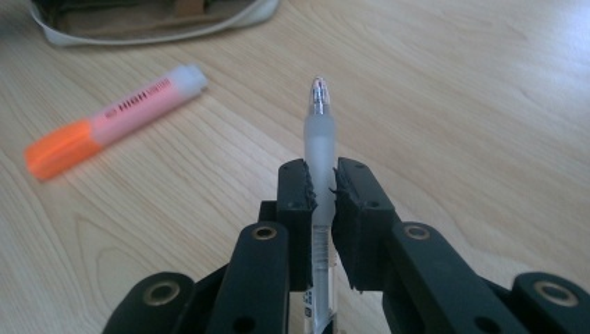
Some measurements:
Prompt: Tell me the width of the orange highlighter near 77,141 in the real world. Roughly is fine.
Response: About 2cm

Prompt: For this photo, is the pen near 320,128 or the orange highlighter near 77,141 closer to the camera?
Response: The pen

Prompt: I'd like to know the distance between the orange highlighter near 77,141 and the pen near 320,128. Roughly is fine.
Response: About 17cm

